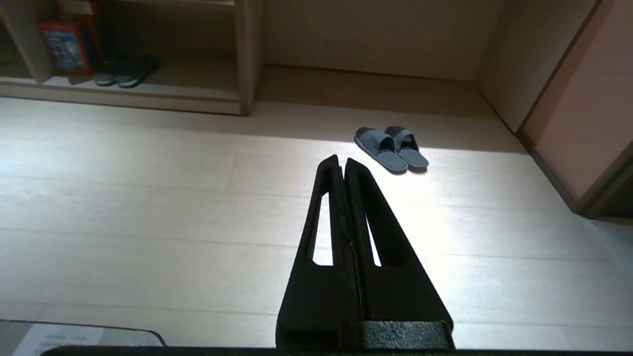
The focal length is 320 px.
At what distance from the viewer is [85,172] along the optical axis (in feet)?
3.356

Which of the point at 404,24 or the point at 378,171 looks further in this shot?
the point at 404,24

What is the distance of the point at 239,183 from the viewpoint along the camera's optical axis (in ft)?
3.459

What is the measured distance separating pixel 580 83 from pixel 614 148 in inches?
10.76

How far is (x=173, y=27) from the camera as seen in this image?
1579mm

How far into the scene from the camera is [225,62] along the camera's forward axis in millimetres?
1535

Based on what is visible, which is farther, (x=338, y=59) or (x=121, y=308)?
(x=338, y=59)

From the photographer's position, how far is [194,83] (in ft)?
4.486

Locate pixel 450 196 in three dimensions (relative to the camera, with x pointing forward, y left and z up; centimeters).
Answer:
(109.9, -45.8, -6.4)

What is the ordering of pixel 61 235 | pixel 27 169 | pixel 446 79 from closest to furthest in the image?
pixel 61 235 < pixel 27 169 < pixel 446 79

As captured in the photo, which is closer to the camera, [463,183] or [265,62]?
[463,183]

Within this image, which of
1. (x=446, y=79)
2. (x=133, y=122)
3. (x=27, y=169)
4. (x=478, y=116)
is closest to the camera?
(x=27, y=169)

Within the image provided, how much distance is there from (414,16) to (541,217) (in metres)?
1.107

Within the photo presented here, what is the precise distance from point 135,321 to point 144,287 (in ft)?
0.278

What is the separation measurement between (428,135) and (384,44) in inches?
24.26

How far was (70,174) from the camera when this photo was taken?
39.88 inches

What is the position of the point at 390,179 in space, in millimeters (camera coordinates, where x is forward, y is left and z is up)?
(1136, -257, -6)

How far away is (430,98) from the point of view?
63.68 inches

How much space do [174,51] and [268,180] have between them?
97.6cm

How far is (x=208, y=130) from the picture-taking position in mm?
1252

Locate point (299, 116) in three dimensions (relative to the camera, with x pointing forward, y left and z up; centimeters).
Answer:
(137.9, 7.9, 26.3)

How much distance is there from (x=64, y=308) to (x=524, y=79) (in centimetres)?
176.2

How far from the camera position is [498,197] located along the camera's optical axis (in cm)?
111.7
